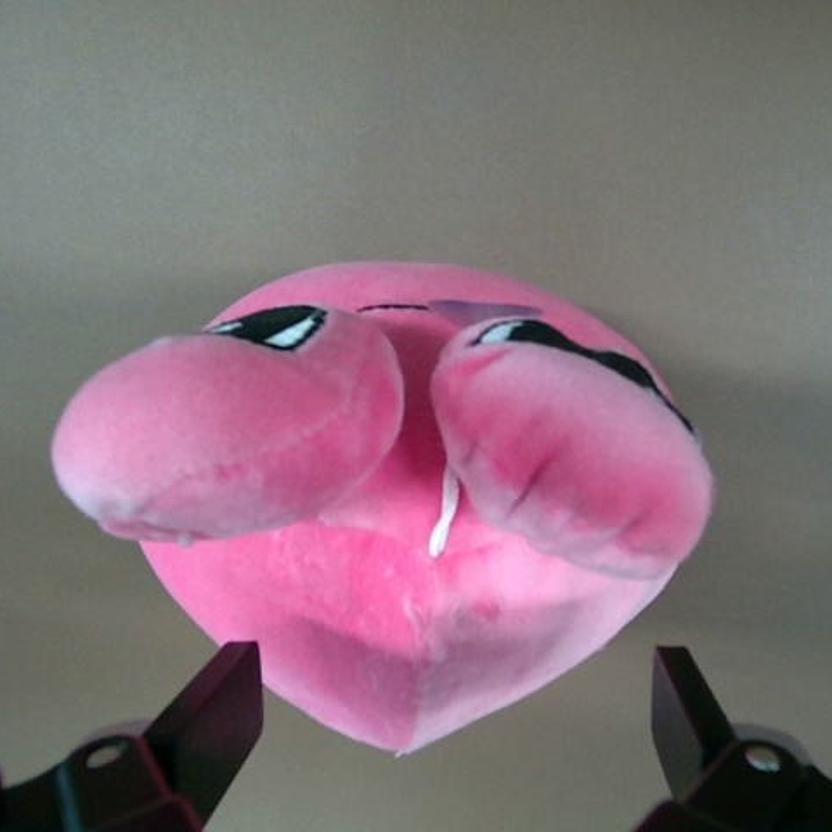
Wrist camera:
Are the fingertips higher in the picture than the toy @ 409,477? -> no
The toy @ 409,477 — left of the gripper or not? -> yes
